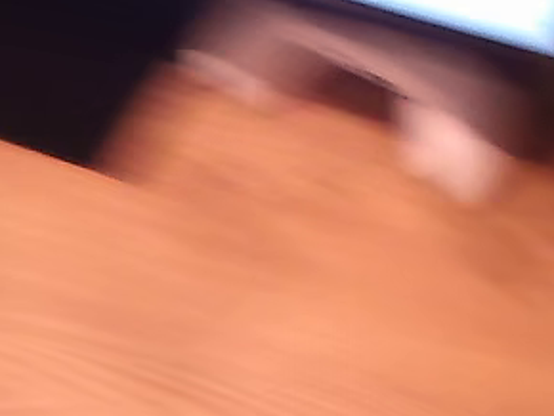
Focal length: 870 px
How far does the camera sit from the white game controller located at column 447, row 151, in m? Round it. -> It's roughly 0.43 m from the lens.
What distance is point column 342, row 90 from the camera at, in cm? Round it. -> It's roughly 49 cm from the lens.
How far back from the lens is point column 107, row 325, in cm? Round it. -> Approximately 40 cm.
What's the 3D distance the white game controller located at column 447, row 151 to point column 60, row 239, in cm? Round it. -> Best guess: 19 cm.
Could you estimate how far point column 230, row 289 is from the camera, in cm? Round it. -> Approximately 41 cm.
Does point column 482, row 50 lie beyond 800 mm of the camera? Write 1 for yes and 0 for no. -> 0
